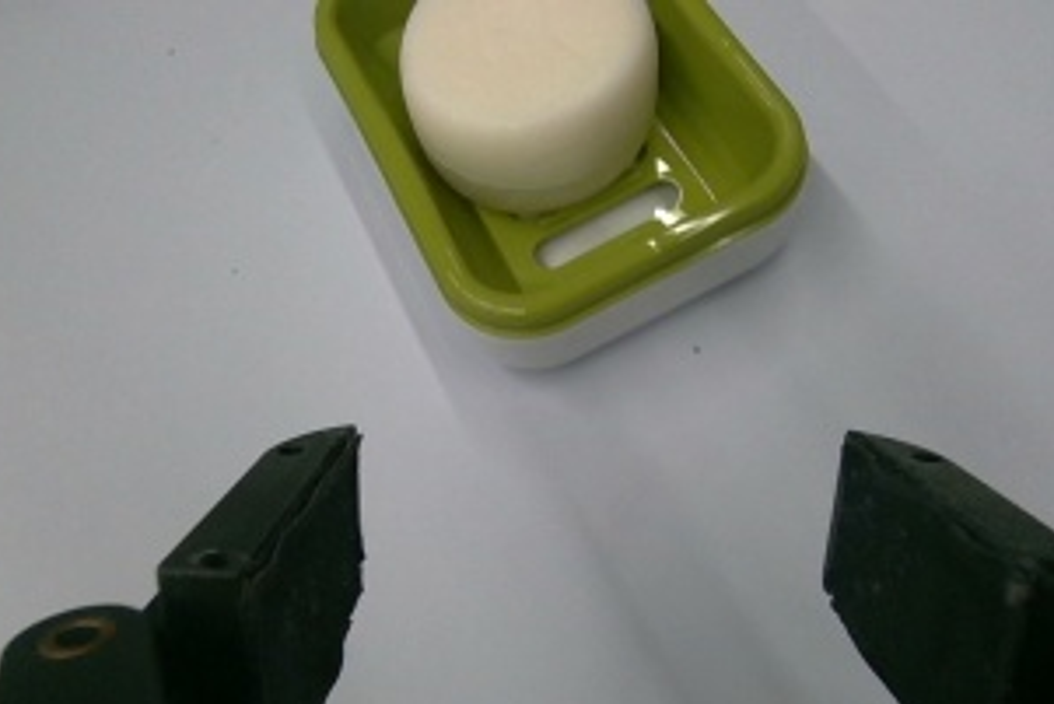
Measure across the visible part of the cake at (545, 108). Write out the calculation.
True span ≈ 5.9 cm
Opposite edges: (407, 108), (653, 108)
Span in the image = 653 − 407 = 246 px
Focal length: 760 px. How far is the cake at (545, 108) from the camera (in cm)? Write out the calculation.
Depth = focal length × true span / span in the image = 760 × 5.9 / 246 = 18.2 cm
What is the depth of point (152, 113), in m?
0.257
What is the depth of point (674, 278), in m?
0.176
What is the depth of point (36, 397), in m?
0.228
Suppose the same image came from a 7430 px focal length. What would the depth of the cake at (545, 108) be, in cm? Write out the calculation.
Depth = focal length × true span / span in the image = 7430 × 5.9 / 246 = 178.2 cm
